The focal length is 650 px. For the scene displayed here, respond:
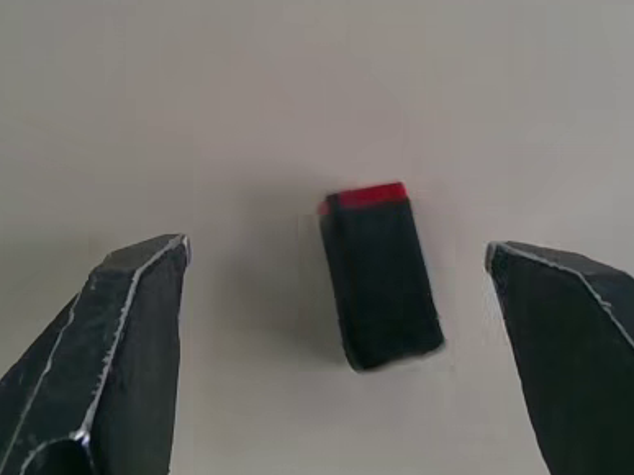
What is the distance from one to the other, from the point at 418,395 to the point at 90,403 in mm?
65

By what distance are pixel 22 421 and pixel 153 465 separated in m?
0.021

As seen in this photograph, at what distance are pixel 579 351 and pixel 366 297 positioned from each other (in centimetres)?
4.0

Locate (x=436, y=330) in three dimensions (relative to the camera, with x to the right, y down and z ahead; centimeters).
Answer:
(2.0, 1.6, 11.2)

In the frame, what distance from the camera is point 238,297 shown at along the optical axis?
0.378 feet

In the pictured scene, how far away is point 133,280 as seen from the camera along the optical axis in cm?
7.5

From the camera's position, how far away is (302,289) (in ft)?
0.387

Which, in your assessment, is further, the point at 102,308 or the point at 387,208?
the point at 387,208

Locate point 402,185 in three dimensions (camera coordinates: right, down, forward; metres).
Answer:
(0.016, -0.010, 0.122)

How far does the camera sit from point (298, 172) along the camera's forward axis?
0.124 metres

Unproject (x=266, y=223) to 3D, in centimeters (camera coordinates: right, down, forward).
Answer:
(-0.9, -0.3, 12.0)

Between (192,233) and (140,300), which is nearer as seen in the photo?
(140,300)

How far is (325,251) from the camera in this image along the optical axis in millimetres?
120

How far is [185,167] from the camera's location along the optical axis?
12.0 centimetres

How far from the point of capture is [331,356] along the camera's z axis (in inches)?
4.49

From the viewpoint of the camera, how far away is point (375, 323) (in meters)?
0.110

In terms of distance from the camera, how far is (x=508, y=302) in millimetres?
102

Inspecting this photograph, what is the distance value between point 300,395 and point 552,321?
0.044 meters

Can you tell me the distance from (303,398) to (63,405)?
5.4 cm
